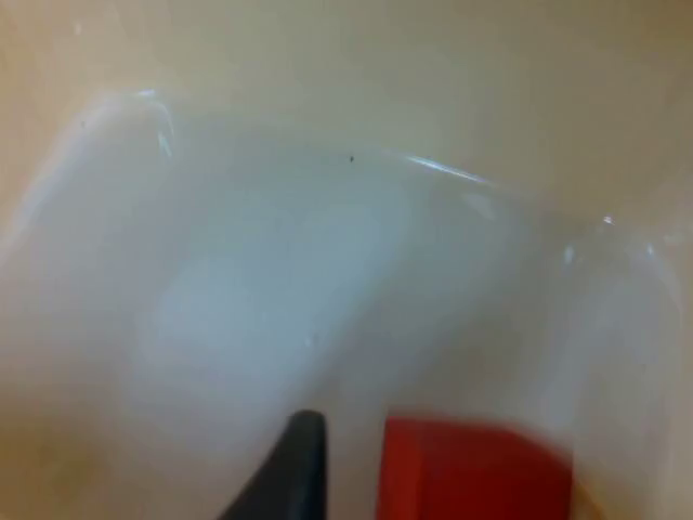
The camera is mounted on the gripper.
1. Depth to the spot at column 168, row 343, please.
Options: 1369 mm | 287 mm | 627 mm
287 mm
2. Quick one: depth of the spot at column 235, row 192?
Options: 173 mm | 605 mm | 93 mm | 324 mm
324 mm
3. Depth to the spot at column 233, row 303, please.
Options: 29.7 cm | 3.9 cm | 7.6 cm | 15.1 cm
29.7 cm
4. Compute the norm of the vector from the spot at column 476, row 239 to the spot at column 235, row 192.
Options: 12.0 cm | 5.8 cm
12.0 cm
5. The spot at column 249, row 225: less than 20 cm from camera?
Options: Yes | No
No
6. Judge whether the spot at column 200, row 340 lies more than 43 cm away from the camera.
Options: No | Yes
No
